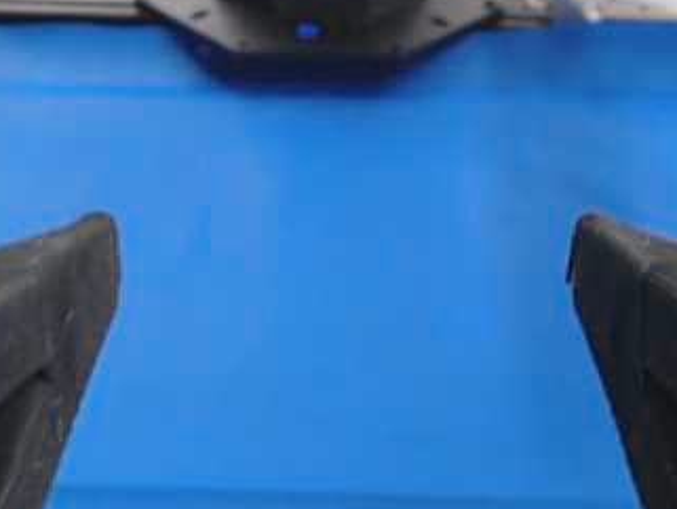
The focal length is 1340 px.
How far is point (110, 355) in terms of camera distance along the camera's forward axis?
1.726 ft

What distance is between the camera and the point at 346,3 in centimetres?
69.1

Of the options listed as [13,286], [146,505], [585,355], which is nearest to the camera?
[13,286]

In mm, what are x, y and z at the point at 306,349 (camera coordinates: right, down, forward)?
(-13, 37, 533)

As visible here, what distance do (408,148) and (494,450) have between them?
19.9 centimetres

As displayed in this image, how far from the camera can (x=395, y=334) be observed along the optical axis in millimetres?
542

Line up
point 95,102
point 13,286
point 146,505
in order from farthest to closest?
point 95,102 → point 146,505 → point 13,286

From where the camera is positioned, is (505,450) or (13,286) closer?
(13,286)

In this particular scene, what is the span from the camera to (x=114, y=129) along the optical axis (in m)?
0.652

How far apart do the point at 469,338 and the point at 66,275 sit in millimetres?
406

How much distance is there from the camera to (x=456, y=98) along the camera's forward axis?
68.9 centimetres

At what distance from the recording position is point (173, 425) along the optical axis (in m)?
0.497

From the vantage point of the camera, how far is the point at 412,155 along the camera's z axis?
0.646 metres

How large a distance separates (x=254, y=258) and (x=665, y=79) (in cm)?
25.9

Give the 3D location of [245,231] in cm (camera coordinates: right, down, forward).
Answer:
(-4.1, -1.0, 59.4)

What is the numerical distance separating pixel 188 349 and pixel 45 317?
39.1 cm

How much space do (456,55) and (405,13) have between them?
0.036m

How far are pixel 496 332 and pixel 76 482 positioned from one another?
0.179 m

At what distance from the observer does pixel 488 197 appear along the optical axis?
62.1 centimetres

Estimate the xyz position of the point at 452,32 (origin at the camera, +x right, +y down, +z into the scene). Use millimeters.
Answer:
(59, -115, 695)

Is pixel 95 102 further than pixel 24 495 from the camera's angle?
Yes

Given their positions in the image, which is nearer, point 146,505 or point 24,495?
point 24,495

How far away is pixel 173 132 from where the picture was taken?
65.2 cm
